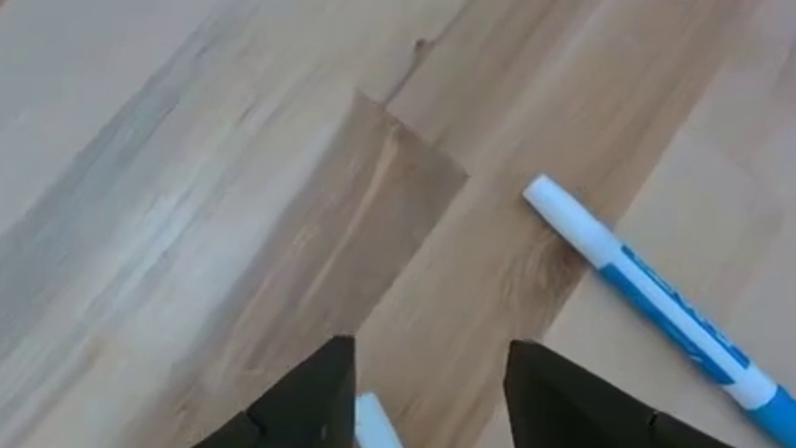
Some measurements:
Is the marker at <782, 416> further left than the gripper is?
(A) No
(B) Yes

A

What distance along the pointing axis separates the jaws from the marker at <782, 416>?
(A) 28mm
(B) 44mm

B

